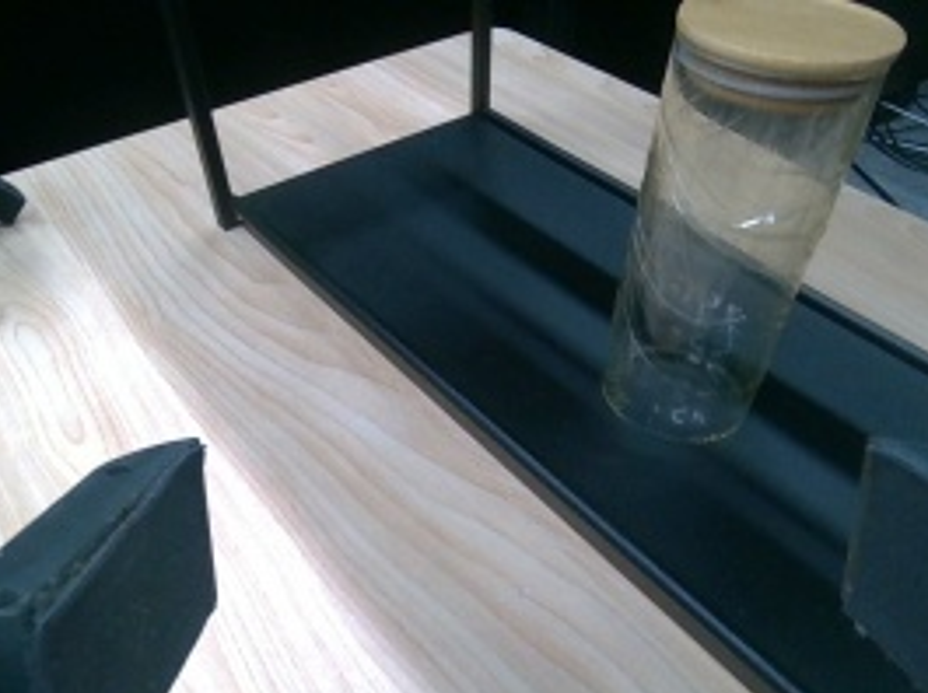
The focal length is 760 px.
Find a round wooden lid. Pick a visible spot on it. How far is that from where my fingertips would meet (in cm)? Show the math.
Where the fingertips would meet: at (513, 478), depth: about 11.2 cm
Round wooden lid: at (817, 43), depth: about 21.9 cm
Ahead = object depth - fingertip depth = 21.9 - 11.2 = 10.7 cm
Right of the fingertips: about 9.7 cm
Down from the fingertips: about -11.8 cm
Straight-line distance = sqrt(ahead^2 + right^2 + down^2) = sqrt(10.7^2 + 9.7^2 + (-11.8)^2) = 18.6 cm
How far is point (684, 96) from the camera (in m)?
0.237
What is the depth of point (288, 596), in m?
0.290
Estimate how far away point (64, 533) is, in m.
0.072
